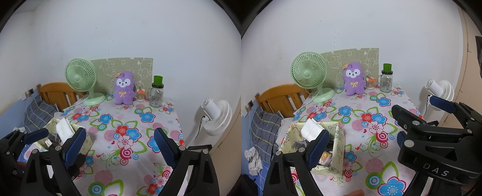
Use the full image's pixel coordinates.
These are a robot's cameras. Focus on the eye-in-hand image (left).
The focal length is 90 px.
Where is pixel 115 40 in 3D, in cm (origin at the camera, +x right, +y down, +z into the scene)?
(-2.9, -42.9, 52.7)

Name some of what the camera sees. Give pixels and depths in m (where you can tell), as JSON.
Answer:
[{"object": "green fan", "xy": [80, 80], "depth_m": 0.488}, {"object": "purple plush rabbit", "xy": [124, 89], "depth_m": 0.569}, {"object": "glass jar", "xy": [156, 96]}, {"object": "table", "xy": [135, 151], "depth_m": 0.308}]

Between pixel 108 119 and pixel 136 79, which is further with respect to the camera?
pixel 136 79

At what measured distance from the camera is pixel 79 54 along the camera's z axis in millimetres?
642

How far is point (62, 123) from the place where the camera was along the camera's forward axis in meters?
0.299

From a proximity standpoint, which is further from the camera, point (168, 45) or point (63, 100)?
point (63, 100)

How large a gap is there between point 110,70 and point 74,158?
2.142ft

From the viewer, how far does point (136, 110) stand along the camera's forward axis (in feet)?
1.736

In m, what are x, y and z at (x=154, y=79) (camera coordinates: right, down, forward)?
(0.195, -0.133, 0.476)

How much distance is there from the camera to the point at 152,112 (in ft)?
1.662

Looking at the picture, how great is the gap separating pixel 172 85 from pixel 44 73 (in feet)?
4.641

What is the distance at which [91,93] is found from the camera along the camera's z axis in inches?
25.49

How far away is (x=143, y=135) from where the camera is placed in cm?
36.8

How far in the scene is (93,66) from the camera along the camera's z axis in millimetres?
476

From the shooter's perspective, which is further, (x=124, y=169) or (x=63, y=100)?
(x=63, y=100)

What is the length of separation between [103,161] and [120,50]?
2.085 feet

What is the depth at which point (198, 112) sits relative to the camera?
59.4 cm

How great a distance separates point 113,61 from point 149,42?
0.285 m
